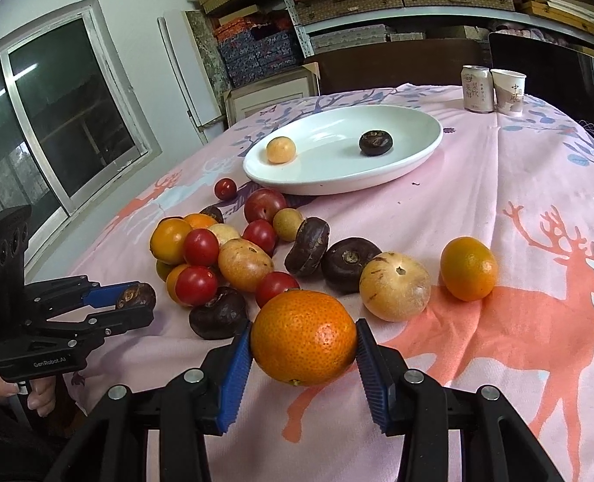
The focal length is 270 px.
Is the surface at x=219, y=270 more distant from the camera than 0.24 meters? No
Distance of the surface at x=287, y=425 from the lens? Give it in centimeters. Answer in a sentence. Along the camera's viewing axis, the surface at x=287, y=425 is 11.0 centimeters out.
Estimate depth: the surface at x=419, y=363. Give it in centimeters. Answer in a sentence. Relative to the camera, the surface at x=419, y=363 sits at a depth of 11.6 centimeters.
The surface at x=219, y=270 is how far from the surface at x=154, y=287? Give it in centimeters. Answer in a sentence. A straight line from the surface at x=154, y=287 to the surface at x=219, y=270 would be 10.8 centimeters long.
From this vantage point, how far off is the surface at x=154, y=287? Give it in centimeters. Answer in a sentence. The estimated depth of the surface at x=154, y=287 from the camera is 24.6 centimeters.
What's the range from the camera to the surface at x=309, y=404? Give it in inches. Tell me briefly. The depth of the surface at x=309, y=404 is 4.6 inches.
